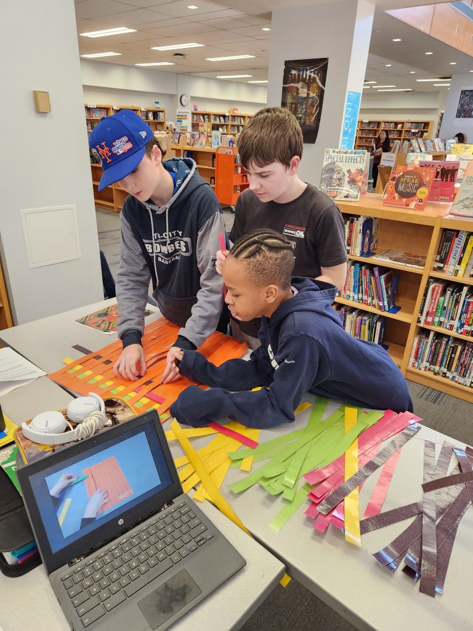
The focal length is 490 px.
Question: Out of the speak music book cover and the boy wearing blue baseball cap seen at (x=161, y=238), which one is the farther away?
Answer: the speak music book cover

Question: How far is the blue new york yankees cap seen at (x=119, y=145) from me, looking through this camera (m)?
Answer: 1.24 m

Question: Can you estimate how long the white headphones is (m)?
Answer: 0.17 m

Question: Give me the width of the speak music book cover, please. Answer in m.
Answer: 0.26 m

